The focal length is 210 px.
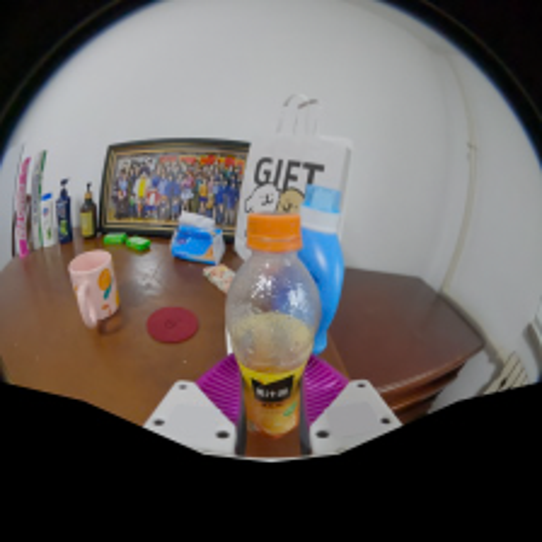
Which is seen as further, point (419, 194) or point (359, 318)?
point (419, 194)

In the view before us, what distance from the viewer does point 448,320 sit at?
1.937 feet

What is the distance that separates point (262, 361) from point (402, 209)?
37.77 inches

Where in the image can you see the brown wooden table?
(73,364)

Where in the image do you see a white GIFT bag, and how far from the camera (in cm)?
(296,175), 41.8 cm

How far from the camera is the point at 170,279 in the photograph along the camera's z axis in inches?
17.46

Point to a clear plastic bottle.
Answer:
(269, 315)

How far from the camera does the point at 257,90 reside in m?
0.540

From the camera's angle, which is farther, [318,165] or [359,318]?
[359,318]

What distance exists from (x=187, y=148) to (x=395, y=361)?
0.877m

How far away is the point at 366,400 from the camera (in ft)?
0.244

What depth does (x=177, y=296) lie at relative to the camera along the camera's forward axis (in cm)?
39.3

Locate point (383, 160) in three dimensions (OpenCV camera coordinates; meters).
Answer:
(0.454, -0.445, 0.689)

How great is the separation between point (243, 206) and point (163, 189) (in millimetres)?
311

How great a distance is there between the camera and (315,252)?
0.270 meters

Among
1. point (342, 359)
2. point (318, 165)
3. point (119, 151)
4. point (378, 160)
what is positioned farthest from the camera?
point (378, 160)

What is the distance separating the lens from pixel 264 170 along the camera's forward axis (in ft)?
1.597

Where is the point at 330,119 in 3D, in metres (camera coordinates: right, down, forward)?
(0.214, -0.554, 0.611)

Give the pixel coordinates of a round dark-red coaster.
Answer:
[173,323]

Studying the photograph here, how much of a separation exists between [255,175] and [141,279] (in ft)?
1.257

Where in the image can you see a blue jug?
(318,262)

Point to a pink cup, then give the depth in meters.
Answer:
[95, 289], 0.247 meters

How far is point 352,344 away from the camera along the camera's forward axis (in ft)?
1.495
